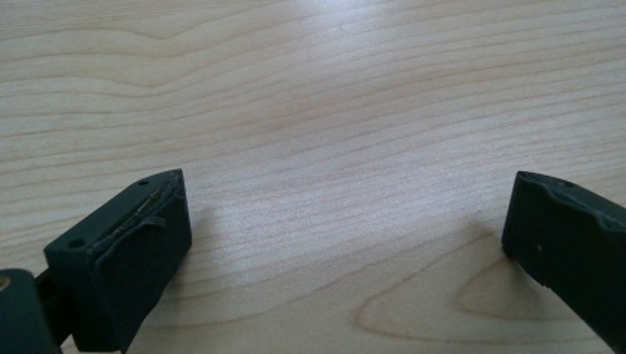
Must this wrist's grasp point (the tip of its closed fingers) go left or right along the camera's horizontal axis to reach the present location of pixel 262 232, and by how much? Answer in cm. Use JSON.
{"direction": "left", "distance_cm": 2.5}

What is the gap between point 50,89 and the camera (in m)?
0.12

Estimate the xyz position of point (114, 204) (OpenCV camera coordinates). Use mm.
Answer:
(-42, 6, 68)

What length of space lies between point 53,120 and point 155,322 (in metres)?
0.08

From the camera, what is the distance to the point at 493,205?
0.10 metres

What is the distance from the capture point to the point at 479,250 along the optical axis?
0.309 ft

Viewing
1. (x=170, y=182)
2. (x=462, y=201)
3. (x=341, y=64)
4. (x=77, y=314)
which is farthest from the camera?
(x=341, y=64)

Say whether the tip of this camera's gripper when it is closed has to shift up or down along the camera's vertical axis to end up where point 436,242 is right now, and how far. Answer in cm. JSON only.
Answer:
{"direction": "down", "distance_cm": 1.8}

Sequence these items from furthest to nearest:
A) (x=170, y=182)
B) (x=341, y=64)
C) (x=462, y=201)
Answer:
(x=341, y=64) → (x=462, y=201) → (x=170, y=182)

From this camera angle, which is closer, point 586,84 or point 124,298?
point 124,298

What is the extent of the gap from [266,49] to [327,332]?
104 mm

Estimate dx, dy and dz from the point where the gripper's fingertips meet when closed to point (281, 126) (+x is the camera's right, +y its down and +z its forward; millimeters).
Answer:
(-21, -20, 1)

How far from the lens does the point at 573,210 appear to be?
61 mm

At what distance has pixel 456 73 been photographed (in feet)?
0.40

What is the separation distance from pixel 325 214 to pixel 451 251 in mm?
39

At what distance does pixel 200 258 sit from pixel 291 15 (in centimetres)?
10.4

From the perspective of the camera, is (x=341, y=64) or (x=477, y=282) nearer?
(x=477, y=282)

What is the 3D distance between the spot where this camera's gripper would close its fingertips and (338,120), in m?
0.02

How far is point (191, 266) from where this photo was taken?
0.305 ft

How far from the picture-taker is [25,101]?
0.12m

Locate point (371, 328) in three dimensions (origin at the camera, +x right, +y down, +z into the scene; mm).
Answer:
(16, 40, 86)

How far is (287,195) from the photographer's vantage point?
4.01 inches

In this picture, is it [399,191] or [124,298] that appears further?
[399,191]

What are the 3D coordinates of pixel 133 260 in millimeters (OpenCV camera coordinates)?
(-36, 17, 64)

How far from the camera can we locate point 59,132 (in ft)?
0.37

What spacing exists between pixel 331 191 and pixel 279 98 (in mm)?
41

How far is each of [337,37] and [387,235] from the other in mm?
82
